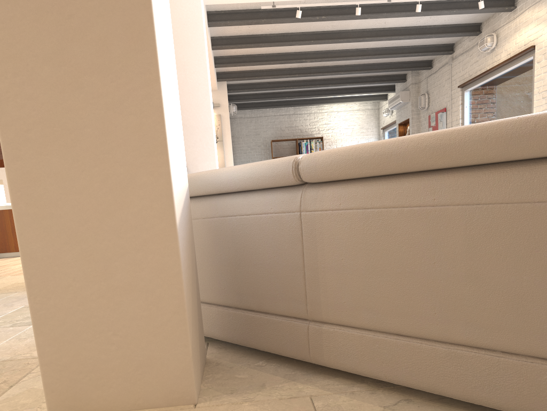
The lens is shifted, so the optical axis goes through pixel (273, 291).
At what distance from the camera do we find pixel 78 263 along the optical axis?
133 centimetres

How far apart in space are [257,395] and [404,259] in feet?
2.00

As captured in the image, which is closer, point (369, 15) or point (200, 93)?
point (200, 93)

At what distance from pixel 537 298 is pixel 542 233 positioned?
0.14m

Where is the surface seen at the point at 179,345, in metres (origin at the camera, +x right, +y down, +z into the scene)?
(-0.28, 0.16, 1.40)

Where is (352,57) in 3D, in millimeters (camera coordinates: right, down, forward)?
(1324, -3940, 7824)

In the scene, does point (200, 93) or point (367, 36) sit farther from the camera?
point (367, 36)

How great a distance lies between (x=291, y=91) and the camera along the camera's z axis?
10410 mm

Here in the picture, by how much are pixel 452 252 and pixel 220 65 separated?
760 cm

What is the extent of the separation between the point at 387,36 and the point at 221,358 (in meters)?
6.81

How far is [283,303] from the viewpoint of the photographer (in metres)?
1.63

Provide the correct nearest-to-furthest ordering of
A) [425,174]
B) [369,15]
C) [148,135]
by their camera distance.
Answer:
1. [425,174]
2. [148,135]
3. [369,15]

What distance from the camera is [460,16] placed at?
6.71 meters

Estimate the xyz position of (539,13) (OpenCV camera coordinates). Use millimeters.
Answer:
(3279, -3441, 5746)

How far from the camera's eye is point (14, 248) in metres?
8.34

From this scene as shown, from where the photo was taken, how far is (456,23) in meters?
6.97

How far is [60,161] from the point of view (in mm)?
1277

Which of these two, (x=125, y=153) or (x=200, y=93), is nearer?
(x=125, y=153)

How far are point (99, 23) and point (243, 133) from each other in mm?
11356

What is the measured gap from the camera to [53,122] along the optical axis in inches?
49.6

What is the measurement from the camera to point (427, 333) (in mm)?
1250

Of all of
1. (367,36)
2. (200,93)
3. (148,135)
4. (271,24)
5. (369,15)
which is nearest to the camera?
(148,135)

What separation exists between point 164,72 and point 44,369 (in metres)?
0.94
